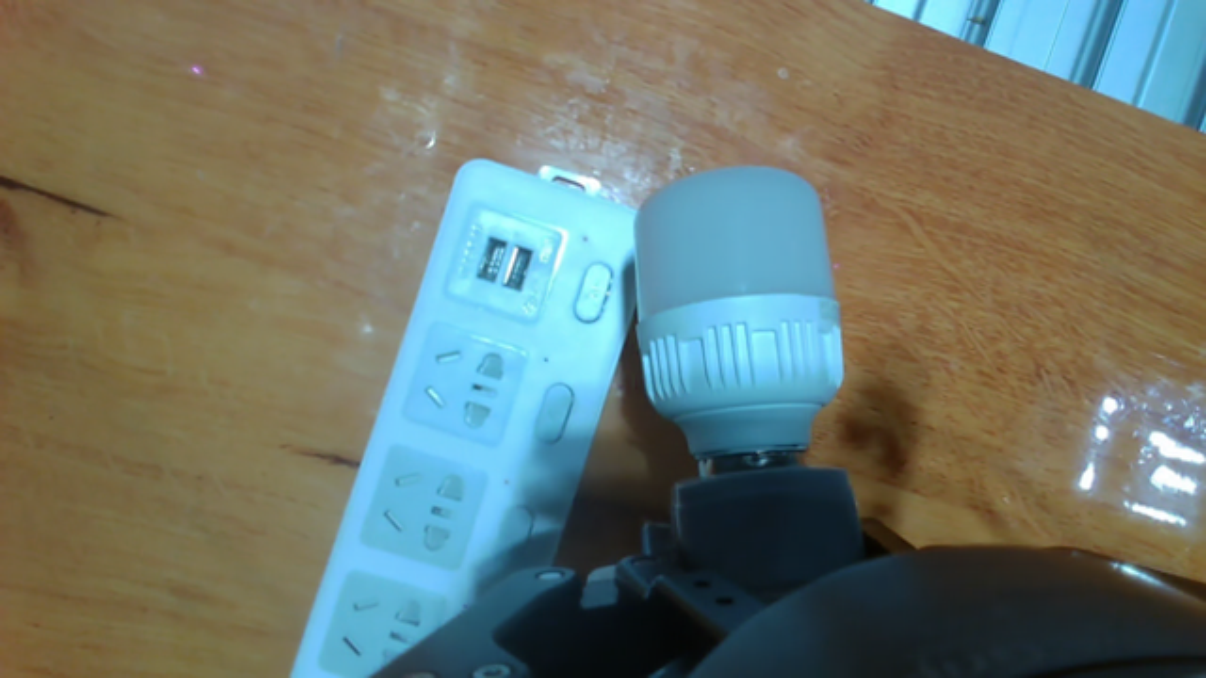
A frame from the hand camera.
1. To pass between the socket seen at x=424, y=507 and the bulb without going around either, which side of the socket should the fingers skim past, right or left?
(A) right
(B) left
A
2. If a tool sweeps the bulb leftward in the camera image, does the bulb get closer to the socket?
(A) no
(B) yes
B
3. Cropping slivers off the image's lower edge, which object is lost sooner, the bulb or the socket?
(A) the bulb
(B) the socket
B
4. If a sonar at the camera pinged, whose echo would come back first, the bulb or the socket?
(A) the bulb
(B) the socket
A
